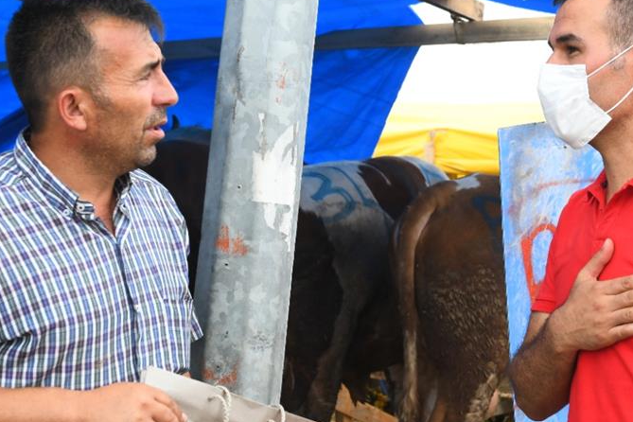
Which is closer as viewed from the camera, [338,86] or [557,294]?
[557,294]

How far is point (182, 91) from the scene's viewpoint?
9.45 meters

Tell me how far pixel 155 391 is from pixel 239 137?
0.48 meters

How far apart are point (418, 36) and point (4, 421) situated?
21.6 feet

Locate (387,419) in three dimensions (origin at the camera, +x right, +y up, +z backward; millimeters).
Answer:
(466, -1368, -6740)

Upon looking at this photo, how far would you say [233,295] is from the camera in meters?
1.87

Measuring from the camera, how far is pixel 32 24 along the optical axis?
1.90 metres

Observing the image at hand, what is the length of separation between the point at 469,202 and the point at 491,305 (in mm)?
511

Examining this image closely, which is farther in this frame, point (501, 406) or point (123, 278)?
point (501, 406)

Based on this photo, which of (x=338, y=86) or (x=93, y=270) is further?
(x=338, y=86)

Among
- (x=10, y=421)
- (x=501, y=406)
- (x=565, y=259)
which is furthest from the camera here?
(x=501, y=406)

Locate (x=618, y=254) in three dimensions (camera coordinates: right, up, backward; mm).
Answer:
(544, -79, -1838)

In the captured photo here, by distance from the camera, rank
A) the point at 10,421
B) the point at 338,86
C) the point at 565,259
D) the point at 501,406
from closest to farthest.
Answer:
the point at 10,421, the point at 565,259, the point at 501,406, the point at 338,86

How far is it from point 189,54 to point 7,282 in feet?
24.5

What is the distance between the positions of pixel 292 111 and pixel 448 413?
3218 millimetres

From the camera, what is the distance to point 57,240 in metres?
1.82

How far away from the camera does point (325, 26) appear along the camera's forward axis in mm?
8433

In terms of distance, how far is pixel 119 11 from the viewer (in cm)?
190

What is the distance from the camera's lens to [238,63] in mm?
1878

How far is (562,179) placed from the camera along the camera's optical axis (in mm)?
3431

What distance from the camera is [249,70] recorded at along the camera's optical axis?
1873mm

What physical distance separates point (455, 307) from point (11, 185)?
331 cm

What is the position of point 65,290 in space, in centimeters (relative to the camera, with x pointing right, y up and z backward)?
(-43, -13, -178)
